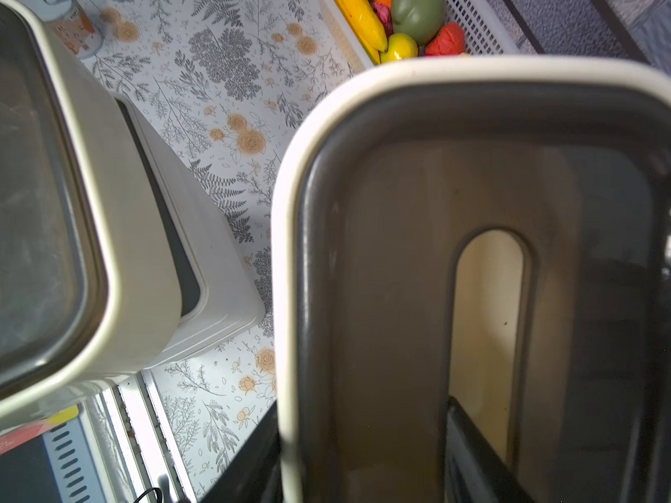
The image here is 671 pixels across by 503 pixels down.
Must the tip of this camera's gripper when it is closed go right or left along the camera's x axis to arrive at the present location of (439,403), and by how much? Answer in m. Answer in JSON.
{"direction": "right", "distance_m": 0.022}

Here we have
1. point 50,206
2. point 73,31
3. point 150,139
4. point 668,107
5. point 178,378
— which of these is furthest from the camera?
point 73,31

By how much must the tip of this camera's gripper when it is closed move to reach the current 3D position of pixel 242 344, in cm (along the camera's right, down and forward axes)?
(-14.4, 7.6, 33.2)

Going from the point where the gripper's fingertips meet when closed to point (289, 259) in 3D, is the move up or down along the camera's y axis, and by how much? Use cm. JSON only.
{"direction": "up", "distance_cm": 5.0}

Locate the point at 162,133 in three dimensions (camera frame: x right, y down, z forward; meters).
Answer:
(-0.280, -0.180, 0.493)

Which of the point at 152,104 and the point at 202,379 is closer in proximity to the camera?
the point at 202,379

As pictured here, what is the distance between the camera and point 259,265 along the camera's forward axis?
1.489 feet

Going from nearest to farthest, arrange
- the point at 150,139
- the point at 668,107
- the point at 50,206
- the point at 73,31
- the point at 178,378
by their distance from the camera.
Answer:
the point at 668,107 → the point at 50,206 → the point at 150,139 → the point at 178,378 → the point at 73,31

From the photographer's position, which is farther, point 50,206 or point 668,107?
point 50,206

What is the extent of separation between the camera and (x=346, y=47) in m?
0.518

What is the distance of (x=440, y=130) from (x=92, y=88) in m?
0.204

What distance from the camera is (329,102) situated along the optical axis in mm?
69

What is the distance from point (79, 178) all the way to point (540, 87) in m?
0.182

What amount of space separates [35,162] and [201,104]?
0.432 m

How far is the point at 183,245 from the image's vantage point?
0.709ft

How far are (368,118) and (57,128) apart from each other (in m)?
0.154

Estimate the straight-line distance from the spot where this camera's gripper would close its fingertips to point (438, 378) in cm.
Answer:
2.9

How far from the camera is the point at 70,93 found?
150mm

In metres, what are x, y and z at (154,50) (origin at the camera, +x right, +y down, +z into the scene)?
(-0.313, -0.328, 0.529)

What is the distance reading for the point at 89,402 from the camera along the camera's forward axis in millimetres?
400

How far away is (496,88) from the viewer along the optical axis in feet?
0.213

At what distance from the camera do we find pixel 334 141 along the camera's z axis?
0.228 ft

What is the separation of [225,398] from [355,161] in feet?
1.404

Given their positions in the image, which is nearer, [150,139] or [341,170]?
[341,170]

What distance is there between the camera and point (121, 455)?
388mm

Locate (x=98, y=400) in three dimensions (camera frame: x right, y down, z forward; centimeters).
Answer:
(-30.9, 18.3, 40.2)
